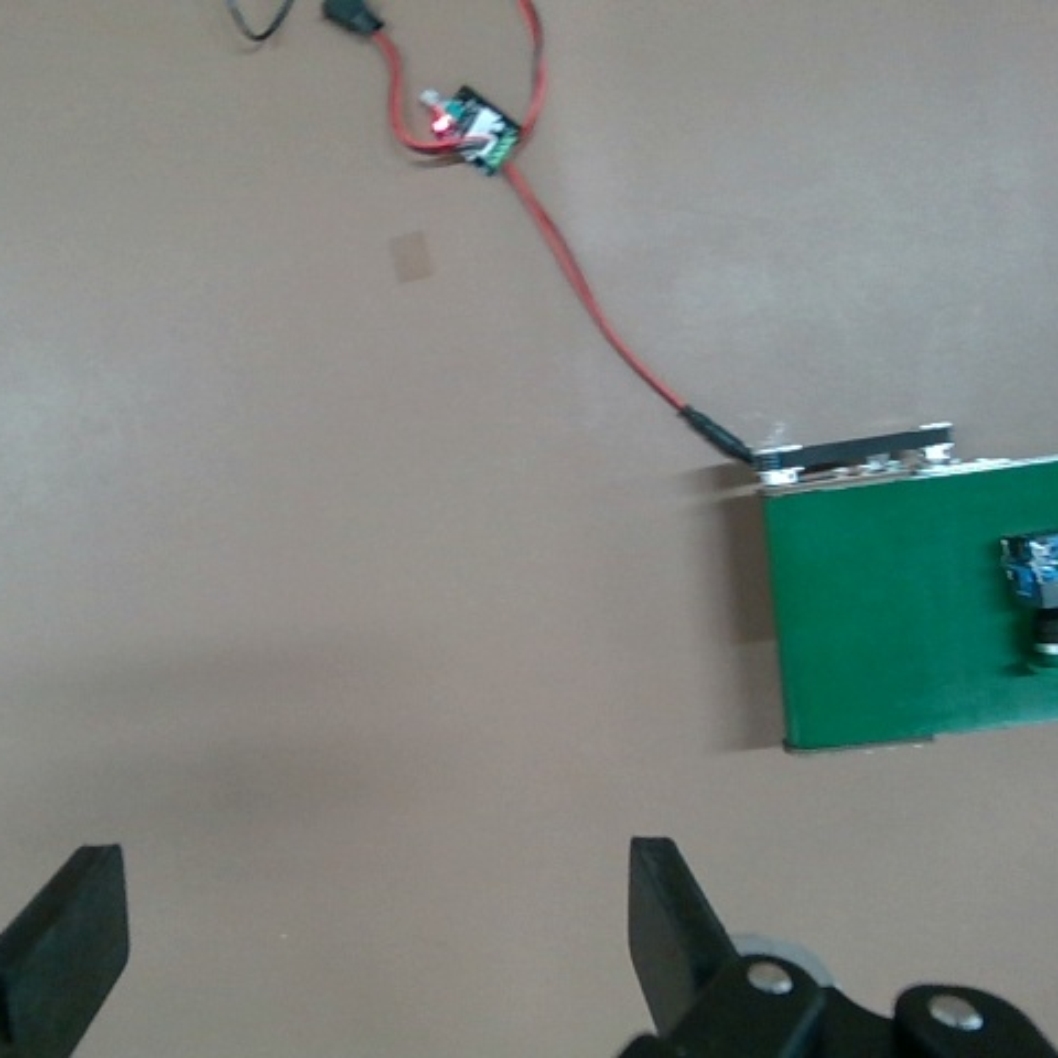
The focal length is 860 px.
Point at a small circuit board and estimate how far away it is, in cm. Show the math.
Location: (470, 120)
Edge pixels: (427, 92), (509, 155)
Size in pixels = √((509 − 427)² + (155 − 92)²) = 103 px
Actual size ≈ 6.6 cm
Depth = focal length × actual size / size in pixels = 860 × 6.6 / 103 = 55.1 cm
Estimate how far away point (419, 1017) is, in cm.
60.0
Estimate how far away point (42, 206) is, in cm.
56.1
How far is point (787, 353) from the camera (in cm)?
53.8
